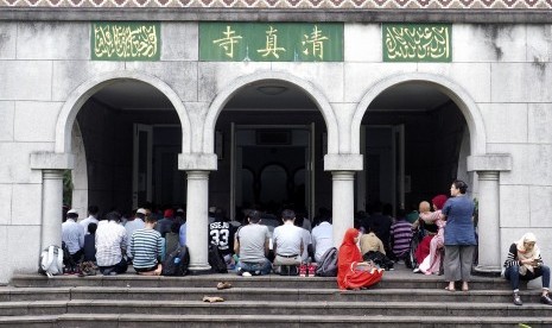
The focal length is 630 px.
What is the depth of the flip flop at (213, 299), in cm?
912.1
